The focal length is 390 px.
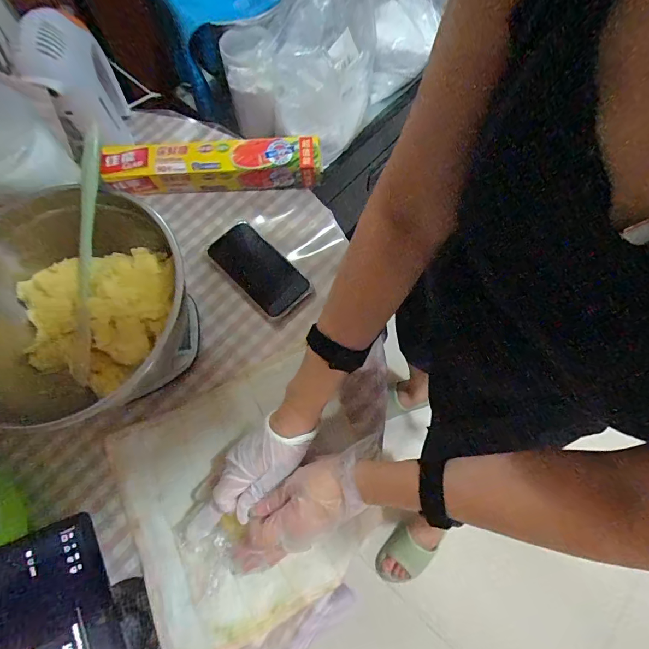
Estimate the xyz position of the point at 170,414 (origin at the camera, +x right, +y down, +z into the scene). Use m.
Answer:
(-0.192, 0.112, 0.491)

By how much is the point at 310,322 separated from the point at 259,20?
580 mm

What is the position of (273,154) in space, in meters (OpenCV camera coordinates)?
(-0.072, -0.241, 0.560)

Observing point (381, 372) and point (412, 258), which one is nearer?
point (412, 258)

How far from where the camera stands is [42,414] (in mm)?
449

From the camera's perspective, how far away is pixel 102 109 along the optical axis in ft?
1.777

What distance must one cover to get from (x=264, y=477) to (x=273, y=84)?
674 mm

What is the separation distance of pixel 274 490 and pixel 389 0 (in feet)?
2.840

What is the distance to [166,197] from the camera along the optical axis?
59.9 cm

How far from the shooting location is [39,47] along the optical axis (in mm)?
493

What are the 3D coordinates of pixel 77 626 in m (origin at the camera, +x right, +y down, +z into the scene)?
(-0.212, 0.260, 0.339)

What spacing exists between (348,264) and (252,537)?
11.26 inches

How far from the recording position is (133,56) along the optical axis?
2.553 ft

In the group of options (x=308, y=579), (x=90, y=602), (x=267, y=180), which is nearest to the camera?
(x=90, y=602)

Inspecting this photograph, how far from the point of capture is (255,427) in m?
0.490

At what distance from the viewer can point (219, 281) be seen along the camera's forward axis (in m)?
0.556

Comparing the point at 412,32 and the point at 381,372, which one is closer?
the point at 381,372

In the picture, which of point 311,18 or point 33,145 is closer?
point 33,145

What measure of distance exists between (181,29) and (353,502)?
841mm

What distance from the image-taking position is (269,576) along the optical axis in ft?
1.369

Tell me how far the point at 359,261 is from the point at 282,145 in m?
0.276

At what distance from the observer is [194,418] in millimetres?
493

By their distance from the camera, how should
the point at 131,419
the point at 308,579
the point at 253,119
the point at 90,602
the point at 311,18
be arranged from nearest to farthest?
1. the point at 90,602
2. the point at 308,579
3. the point at 131,419
4. the point at 311,18
5. the point at 253,119
